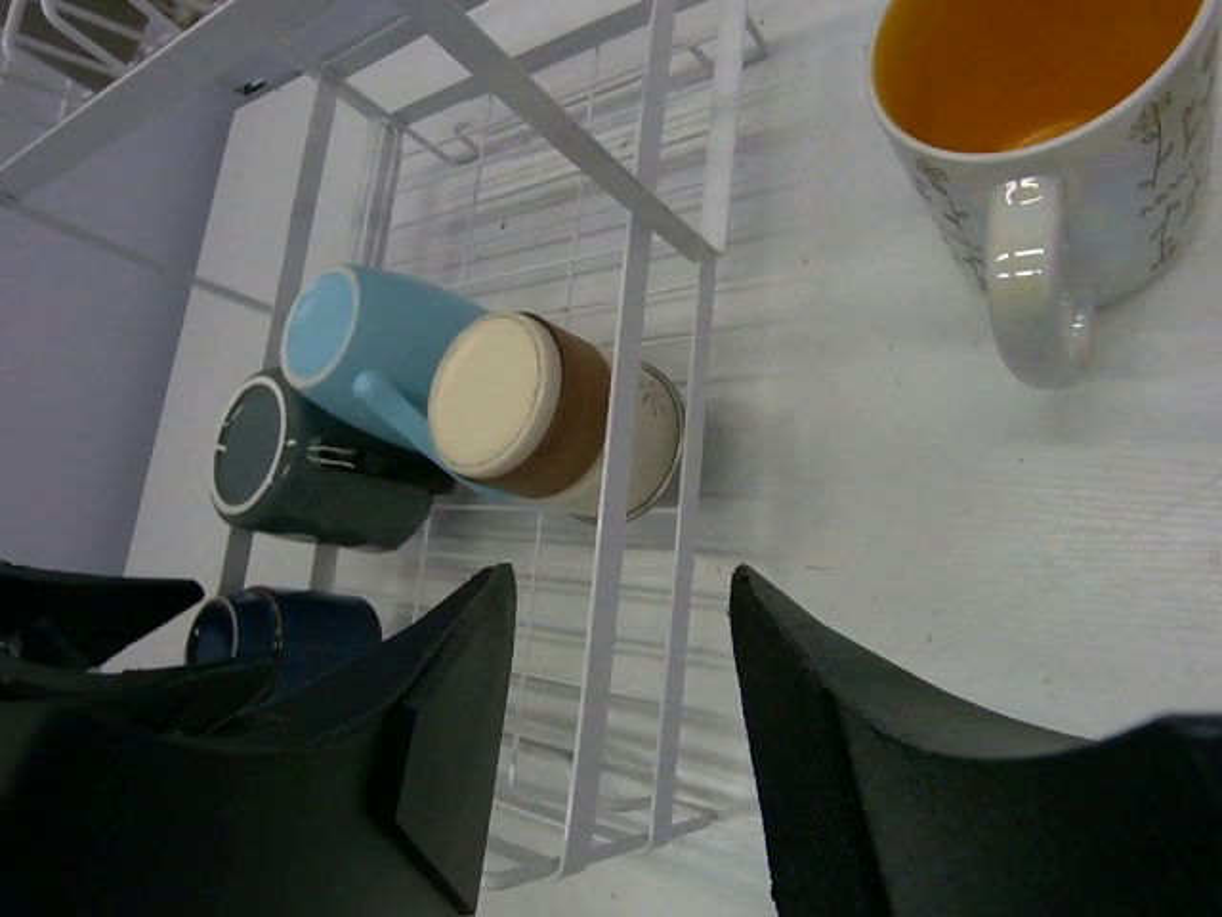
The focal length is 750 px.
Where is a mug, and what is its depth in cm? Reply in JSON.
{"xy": [363, 323], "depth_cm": 30.6}
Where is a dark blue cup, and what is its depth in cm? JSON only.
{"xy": [302, 631], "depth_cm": 37.8}
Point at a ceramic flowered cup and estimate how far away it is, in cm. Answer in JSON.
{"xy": [1062, 224], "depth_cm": 19.8}
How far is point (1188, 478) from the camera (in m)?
0.255
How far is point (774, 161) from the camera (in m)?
0.382
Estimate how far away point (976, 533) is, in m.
0.291
